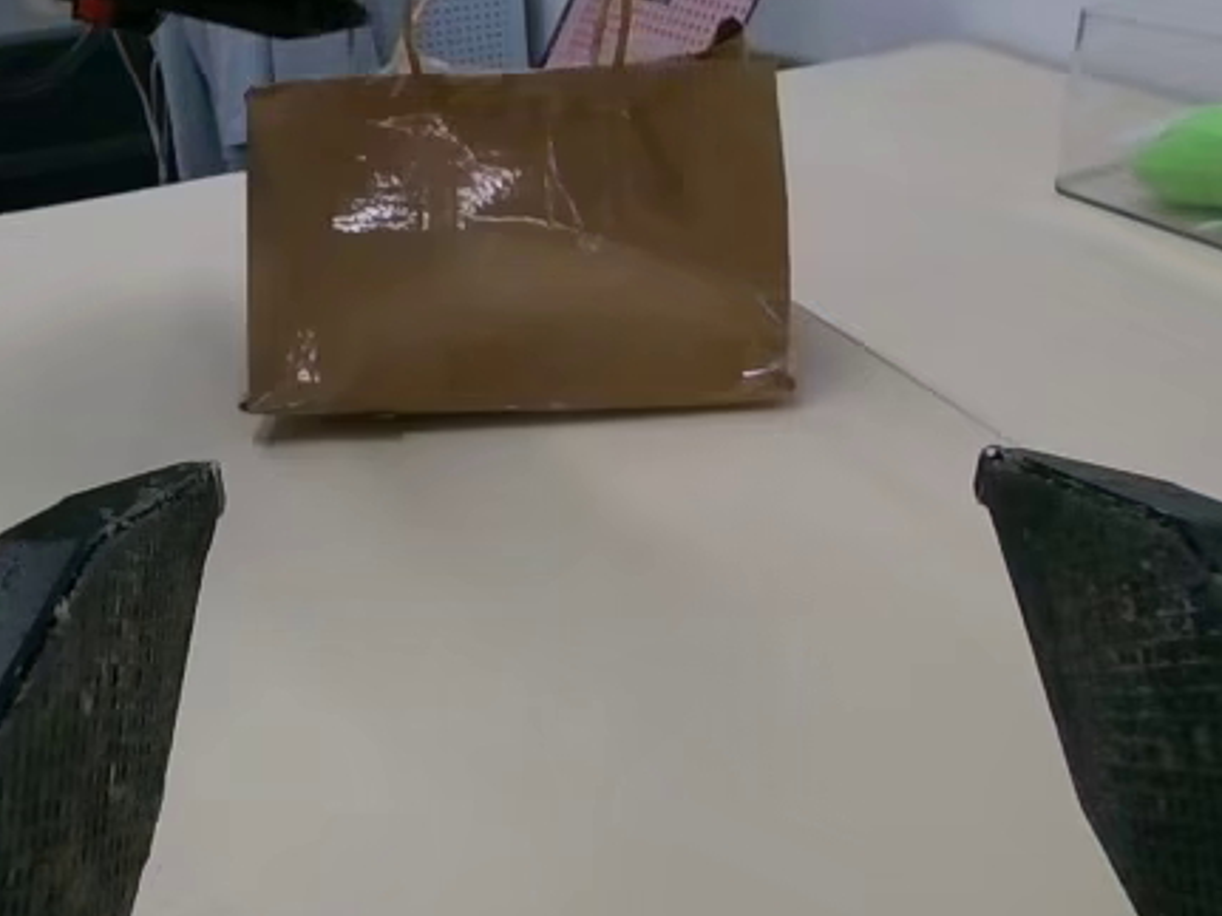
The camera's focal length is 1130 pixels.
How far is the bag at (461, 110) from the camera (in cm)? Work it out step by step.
True size ≈ 19.1 cm
Opposite edges: (250, 115), (774, 104)
Apparent size = sqrt((774 - 250)^2 + (115 - 104)^2) = 524 px
Distance = focal length * true size / apparent size = 1130 * 19.1 / 524 = 41.2 cm
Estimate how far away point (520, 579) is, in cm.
34.4
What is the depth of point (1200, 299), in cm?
47.0
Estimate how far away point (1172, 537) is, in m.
0.074
